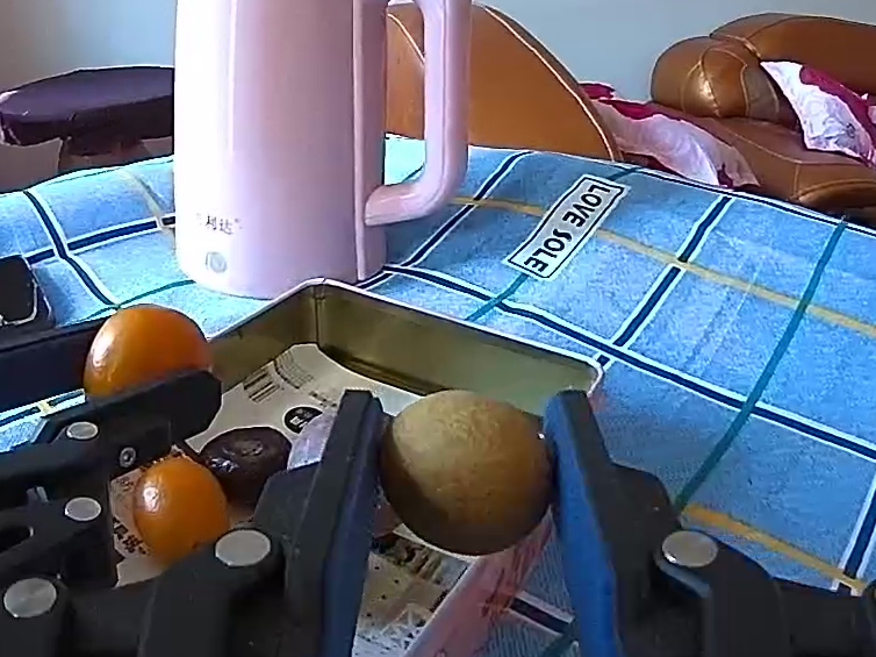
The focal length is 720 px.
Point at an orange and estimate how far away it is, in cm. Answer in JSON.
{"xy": [148, 341], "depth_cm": 17.3}
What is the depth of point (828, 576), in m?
0.22
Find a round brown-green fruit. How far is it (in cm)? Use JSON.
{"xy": [464, 462], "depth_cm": 10.1}
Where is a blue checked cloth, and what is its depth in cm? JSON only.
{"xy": [852, 404], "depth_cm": 30.2}
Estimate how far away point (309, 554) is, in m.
0.08
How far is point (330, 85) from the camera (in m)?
0.39
